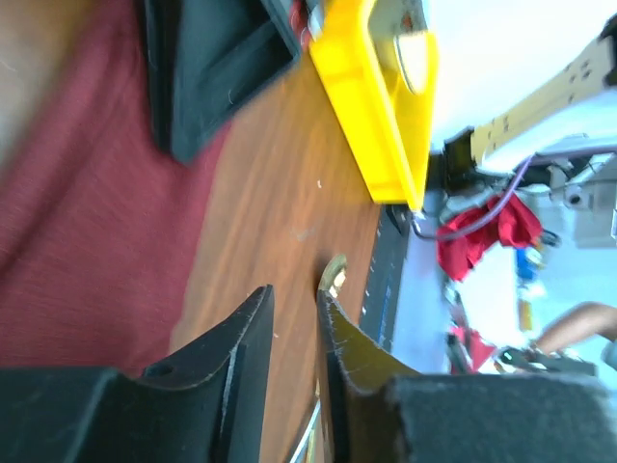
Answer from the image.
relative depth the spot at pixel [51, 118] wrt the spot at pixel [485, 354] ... -36.1 inches.
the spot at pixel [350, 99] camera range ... 14.8 inches.
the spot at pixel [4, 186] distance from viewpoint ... 5.2 inches.
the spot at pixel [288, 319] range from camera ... 12.1 inches.
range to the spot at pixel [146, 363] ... 7.2 inches.
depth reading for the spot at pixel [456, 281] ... 33.1 inches.
